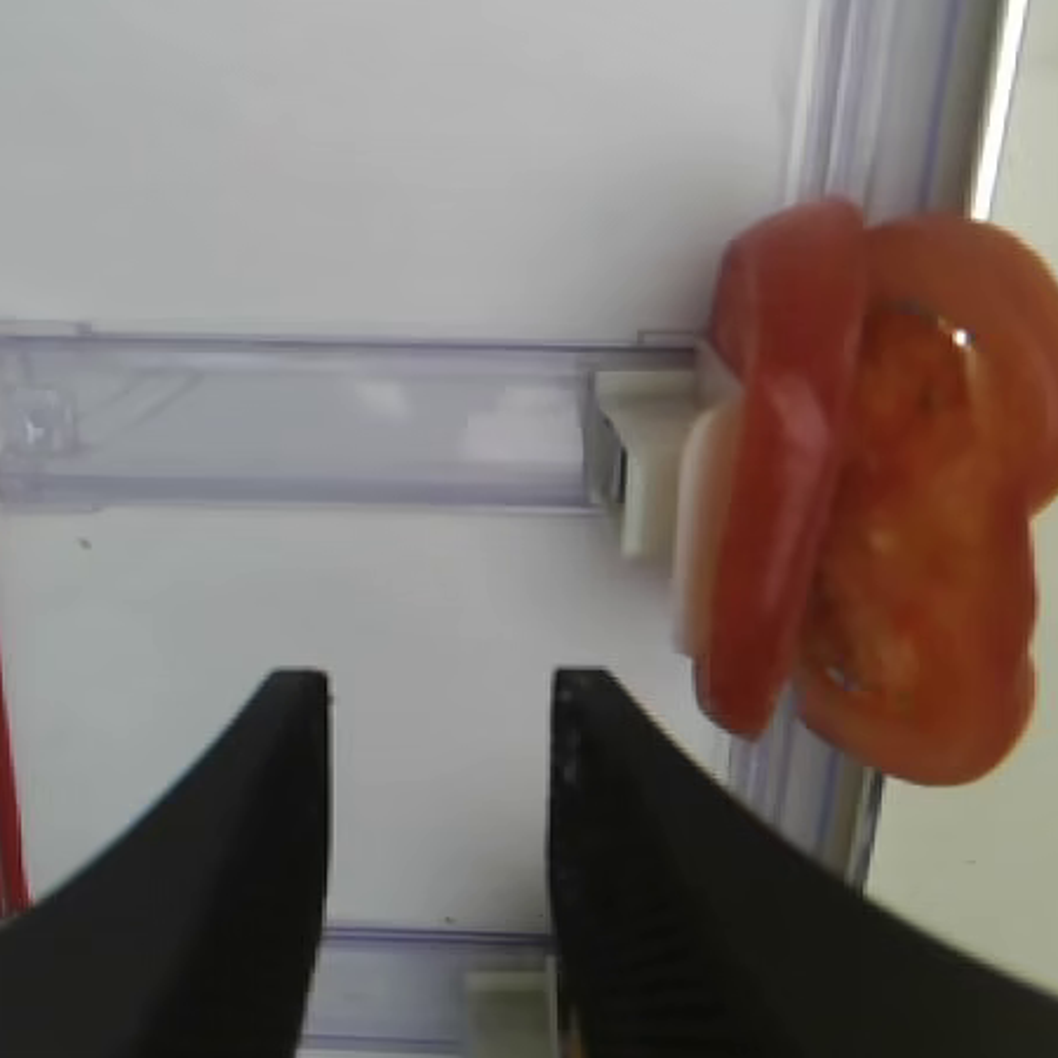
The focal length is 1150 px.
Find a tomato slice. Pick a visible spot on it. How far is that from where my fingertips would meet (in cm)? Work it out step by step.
Where the fingertips would meet: pixel (442, 751), depth ≈ 12.1 cm
Tomato slice: pixel (788, 306), depth ≈ 15.6 cm
Forward = object depth − fingertip depth = 15.6 − 12.1 = 3.5 cm
Right of the fingertips ≈ 4.7 cm
Down from the fingertips ≈ -5.2 cm
Straight-line distance = √(forward² + right² + down²) = √(3.5² + 4.7² + (-5.2)²) = 7.8 cm
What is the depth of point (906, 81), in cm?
19.8
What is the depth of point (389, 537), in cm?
23.2
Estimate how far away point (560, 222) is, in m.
0.209
